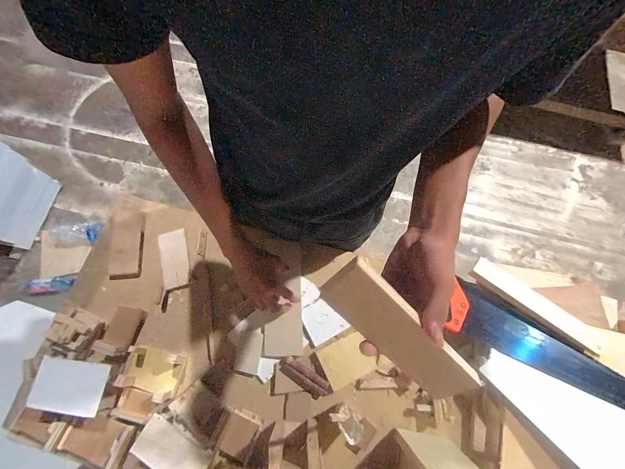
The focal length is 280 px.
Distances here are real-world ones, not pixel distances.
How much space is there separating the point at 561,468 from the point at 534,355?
0.188m

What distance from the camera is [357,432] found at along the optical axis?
0.507 meters

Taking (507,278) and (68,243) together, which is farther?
(68,243)

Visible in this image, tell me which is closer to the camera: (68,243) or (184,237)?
(184,237)

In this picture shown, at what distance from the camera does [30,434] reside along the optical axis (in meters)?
0.532

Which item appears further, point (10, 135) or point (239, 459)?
point (10, 135)

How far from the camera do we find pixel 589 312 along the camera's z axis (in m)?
1.373

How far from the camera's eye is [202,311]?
0.611 metres

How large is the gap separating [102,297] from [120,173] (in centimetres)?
123.5

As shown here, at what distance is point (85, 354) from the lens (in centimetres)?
57.5

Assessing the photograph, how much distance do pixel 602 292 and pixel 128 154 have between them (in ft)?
8.616

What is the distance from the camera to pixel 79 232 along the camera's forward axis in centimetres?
134.0

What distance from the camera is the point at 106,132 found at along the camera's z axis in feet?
5.395

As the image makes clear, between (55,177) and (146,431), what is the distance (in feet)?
5.380

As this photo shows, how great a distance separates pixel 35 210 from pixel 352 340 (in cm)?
165.4

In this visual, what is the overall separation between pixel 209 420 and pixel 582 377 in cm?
66.2

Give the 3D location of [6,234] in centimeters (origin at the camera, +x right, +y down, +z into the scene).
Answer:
(-132.0, 0.1, 121.9)

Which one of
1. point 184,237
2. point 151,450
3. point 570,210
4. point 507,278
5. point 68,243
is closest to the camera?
point 151,450

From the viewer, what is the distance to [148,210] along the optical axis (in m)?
0.676

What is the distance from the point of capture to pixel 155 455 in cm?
47.9

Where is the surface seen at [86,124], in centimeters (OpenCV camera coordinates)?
(-129.1, -62.8, 161.2)

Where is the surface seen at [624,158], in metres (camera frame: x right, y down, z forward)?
(1.891, -0.461, 1.712)

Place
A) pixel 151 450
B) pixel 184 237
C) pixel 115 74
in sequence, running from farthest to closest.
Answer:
pixel 184 237 > pixel 151 450 > pixel 115 74
